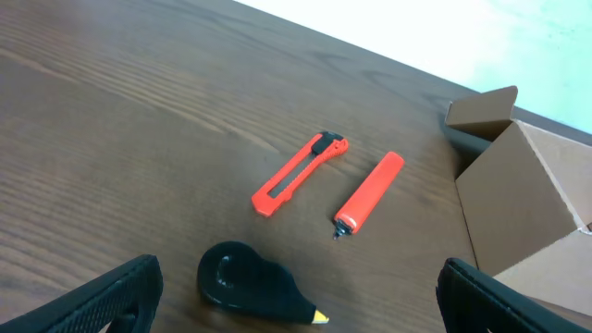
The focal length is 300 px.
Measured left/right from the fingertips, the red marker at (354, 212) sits 48 millimeters right.
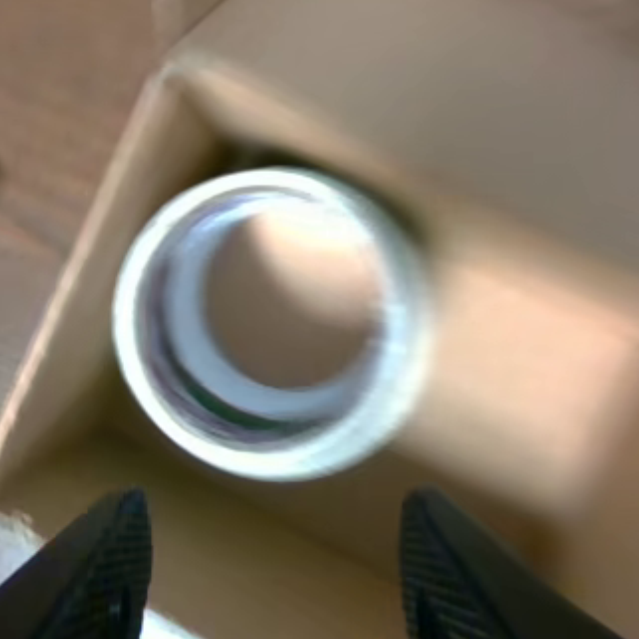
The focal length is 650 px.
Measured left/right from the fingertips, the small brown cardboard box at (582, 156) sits 89 millimeters right.
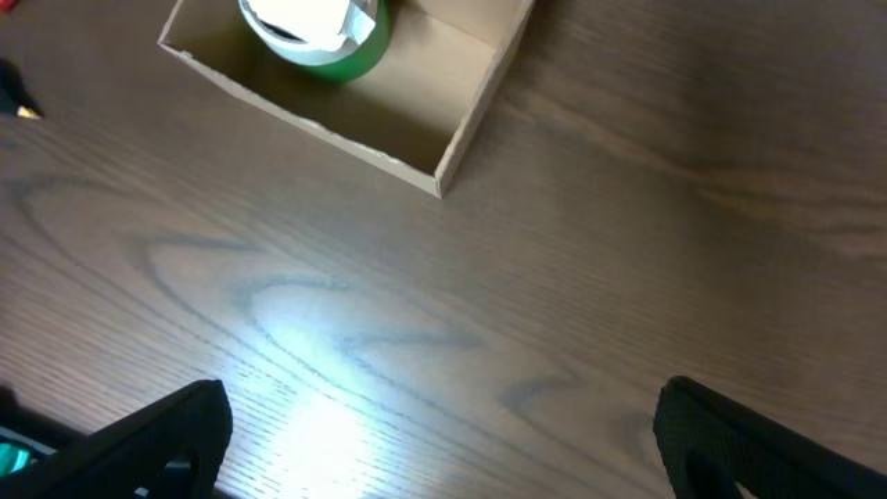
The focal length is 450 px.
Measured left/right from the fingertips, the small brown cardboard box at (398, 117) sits 35 millimeters left.
